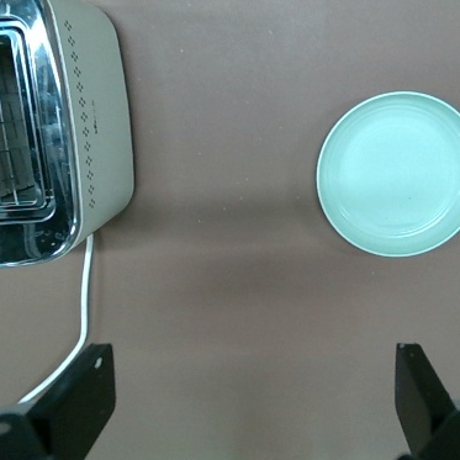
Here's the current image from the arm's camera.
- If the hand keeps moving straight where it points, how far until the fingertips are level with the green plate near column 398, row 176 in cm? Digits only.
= 42.1
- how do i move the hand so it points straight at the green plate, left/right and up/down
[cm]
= 14.6 right, then 2.1 up
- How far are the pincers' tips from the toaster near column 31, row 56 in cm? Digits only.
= 33.0
